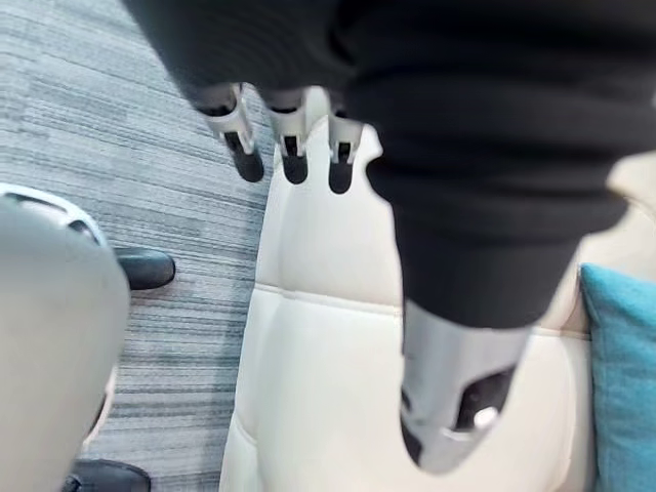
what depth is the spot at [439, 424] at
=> 0.077 m
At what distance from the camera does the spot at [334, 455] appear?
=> 0.244 m
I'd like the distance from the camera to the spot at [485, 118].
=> 0.046 m
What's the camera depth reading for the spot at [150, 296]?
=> 0.527 m
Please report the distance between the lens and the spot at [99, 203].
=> 0.506 m
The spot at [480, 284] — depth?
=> 0.054 m
